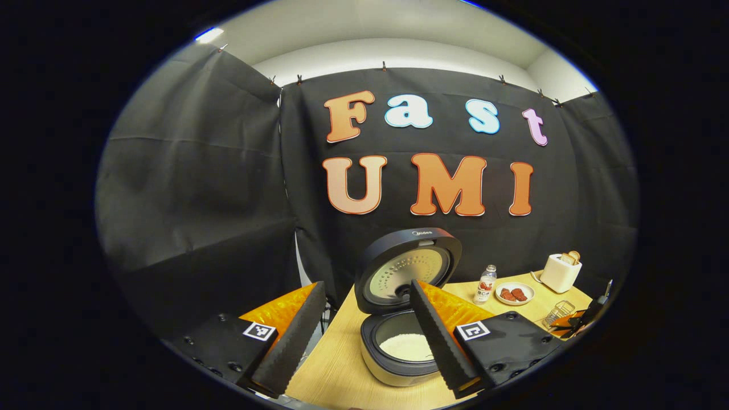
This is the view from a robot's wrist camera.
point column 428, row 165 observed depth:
30.5 inches
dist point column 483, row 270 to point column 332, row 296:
37.0 inches
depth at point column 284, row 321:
3.1 inches
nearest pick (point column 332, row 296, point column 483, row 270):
Point column 483, row 270
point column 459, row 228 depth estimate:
30.4 inches
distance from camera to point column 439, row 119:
28.9 inches
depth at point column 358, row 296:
12.5 inches
